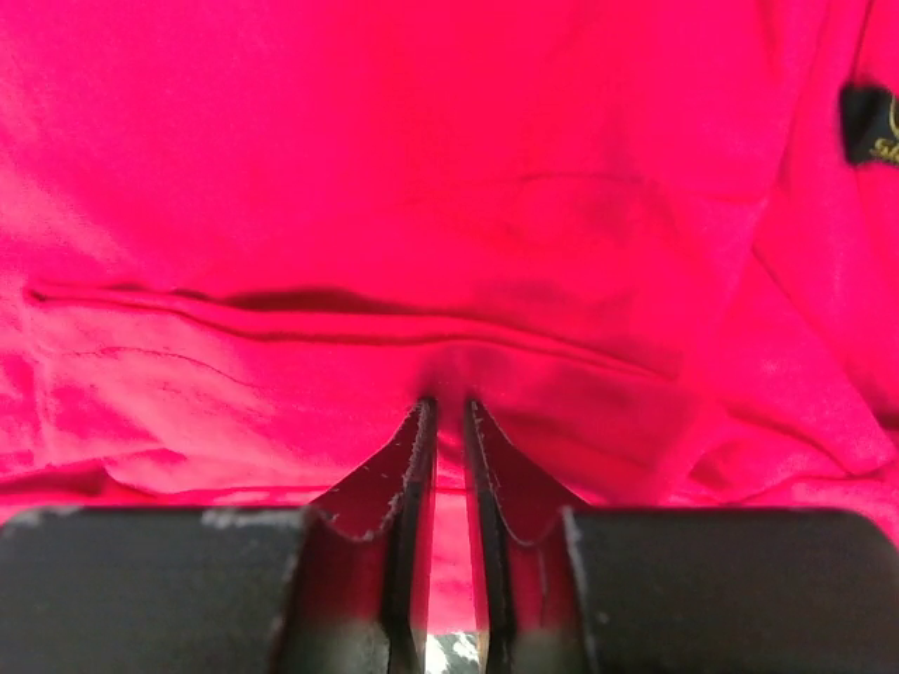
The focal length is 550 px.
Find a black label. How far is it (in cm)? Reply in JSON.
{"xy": [867, 124], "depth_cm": 11.1}
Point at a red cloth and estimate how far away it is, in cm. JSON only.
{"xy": [422, 183], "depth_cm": 13.3}
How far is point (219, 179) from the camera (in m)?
0.134
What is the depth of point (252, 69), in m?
0.122
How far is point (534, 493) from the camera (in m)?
0.086
